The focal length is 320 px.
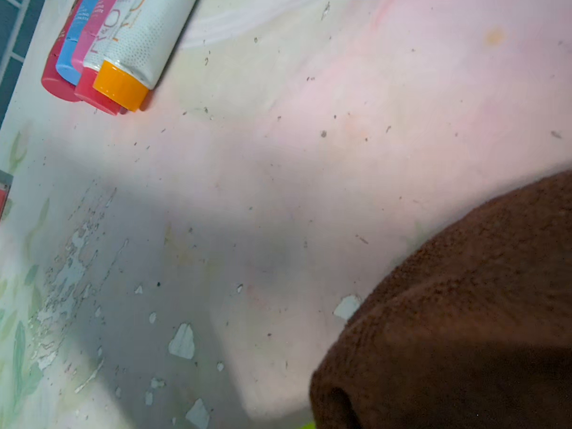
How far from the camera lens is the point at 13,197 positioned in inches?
16.03

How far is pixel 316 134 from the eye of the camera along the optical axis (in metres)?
0.150

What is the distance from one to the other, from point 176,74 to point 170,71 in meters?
0.010

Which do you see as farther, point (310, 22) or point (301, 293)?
point (310, 22)

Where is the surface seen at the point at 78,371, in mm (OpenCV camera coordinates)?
(-139, 100, 233)

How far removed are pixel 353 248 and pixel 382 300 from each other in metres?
0.036

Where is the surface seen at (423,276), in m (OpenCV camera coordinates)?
(0.042, 0.018, 0.091)

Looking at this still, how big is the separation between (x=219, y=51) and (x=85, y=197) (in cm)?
16.4

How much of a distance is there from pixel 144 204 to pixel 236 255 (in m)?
0.097

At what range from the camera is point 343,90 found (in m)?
0.146

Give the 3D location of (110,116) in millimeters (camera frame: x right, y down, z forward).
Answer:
(-140, -74, 292)

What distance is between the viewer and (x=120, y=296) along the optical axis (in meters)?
0.220

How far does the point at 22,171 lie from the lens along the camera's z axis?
15.96 inches

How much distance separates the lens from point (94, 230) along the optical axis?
264 millimetres

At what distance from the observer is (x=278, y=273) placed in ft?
0.479

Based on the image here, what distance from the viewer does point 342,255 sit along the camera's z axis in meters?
0.128

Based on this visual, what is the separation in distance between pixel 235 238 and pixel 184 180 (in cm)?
6.0

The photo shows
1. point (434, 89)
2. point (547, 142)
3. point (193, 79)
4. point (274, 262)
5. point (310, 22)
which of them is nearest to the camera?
point (547, 142)

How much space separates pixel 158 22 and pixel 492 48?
0.678 feet

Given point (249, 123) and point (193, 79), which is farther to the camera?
point (193, 79)

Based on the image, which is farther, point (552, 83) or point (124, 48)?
point (124, 48)

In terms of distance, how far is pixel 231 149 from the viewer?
18.5cm

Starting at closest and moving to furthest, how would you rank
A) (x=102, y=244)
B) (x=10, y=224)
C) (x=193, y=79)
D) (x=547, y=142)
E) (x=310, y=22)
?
(x=547, y=142) → (x=310, y=22) → (x=193, y=79) → (x=102, y=244) → (x=10, y=224)
